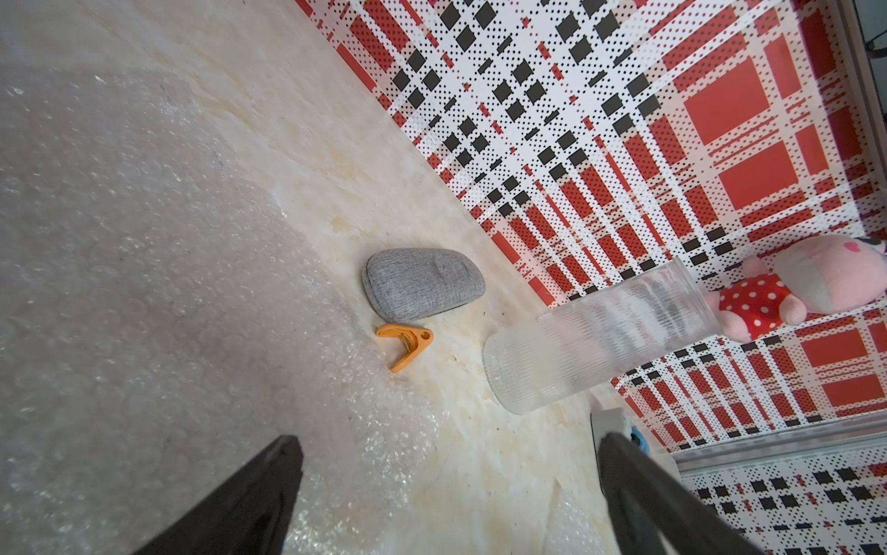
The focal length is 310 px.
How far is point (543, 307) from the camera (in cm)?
55.1
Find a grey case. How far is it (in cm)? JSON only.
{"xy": [417, 282], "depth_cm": 25.8}
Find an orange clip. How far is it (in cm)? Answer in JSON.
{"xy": [417, 338], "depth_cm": 26.1}
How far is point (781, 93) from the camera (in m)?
0.379
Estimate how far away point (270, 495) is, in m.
0.080
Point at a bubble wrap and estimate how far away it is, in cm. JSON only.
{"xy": [183, 340], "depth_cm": 15.4}
